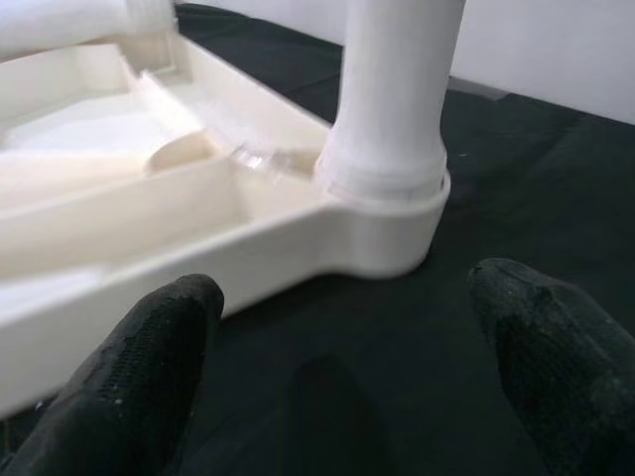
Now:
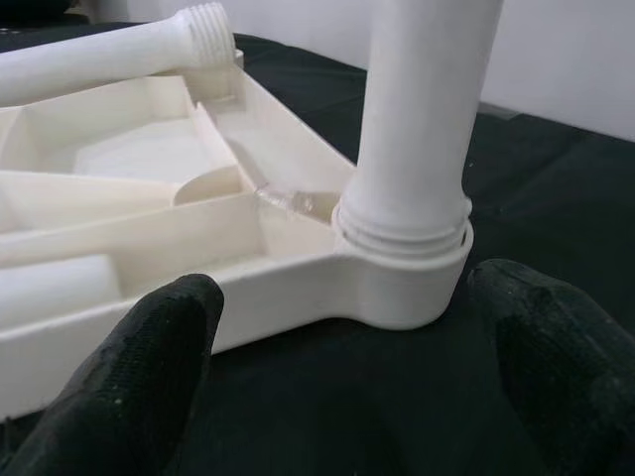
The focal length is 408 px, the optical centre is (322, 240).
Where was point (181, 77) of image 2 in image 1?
[114, 46]
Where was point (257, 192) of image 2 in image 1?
[231, 155]
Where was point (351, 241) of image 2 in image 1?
[337, 193]
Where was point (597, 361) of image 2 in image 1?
on the gripper
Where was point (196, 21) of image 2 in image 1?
out of view
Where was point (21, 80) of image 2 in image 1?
out of view
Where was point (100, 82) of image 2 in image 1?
[23, 53]
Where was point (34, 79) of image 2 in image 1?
out of view
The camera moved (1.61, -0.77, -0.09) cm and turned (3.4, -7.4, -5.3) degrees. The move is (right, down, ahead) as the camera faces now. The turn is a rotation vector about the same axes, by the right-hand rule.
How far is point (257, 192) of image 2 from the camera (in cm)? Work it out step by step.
Match in image 1: (231, 155)
Lens distortion: small
Without the rotation = (231, 155) rotated by (-3.4, 7.4, 5.3) degrees = (293, 176)
Shift in x = 293 - 257 = 36 px
Pixels from centre = 293 - 322 = -29 px
Depth = (focal length * move right - pixels from centre * move ahead) / shift = (408 * 1.61 - (-29) * (-0.09)) / 36 = (656.88 - 2.61) / 36 = 654.27 / 36 = 18.2 cm
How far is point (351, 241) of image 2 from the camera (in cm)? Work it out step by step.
Match in image 1: (337, 193)
Lens distortion: small
Without the rotation = (337, 193) rotated by (-3.4, 7.4, 5.3) degrees = (393, 221)
Shift in x = 393 - 351 = 42 px
Pixels from centre = 393 - 322 = 71 px
Depth = (focal length * move right - pixels from centre * move ahead) / shift = (408 * 1.61 - 71 * (-0.09)) / 42 = (656.88 - (-6.39)) / 42 = 663.27 / 42 = 15.8 cm
